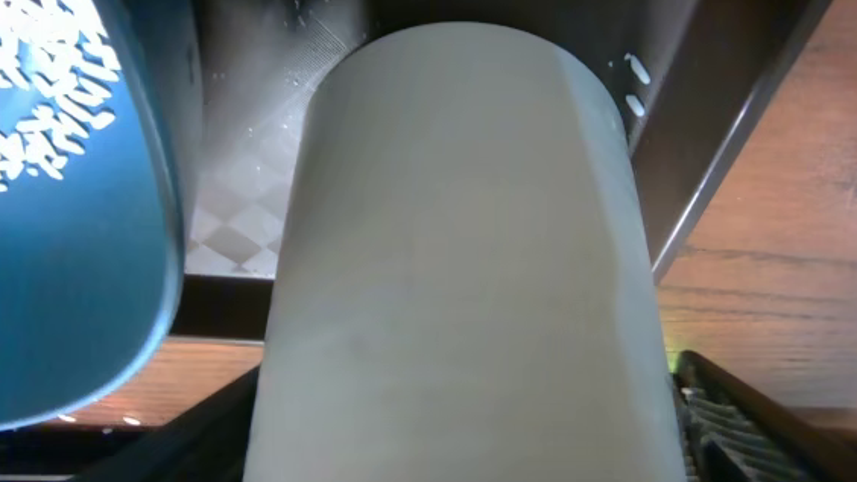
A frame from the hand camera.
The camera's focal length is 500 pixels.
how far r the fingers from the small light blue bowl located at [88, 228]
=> 89 millimeters.
